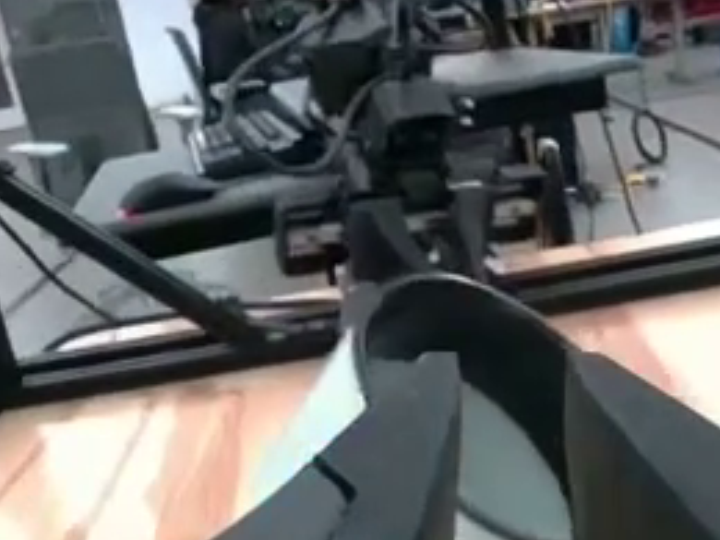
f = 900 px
Input: What depth does the camera see the point at column 137, row 90 at?
Output: The camera depth at the point at column 137, row 90 is 3.747 m.
Input: Less than 0.6 m between the lens and the point at column 497, row 67?
Output: No
Input: From where this photo was taken, how far away is the point at column 90, row 463?
Output: The point at column 90, row 463 lies at roughly 0.665 m from the camera.
Input: In terms of distance to the camera, which is greater: the point at column 613, row 328 or the point at column 250, row 231?
Output: When the point at column 613, row 328 and the point at column 250, row 231 are compared by camera distance, the farther is the point at column 250, row 231.
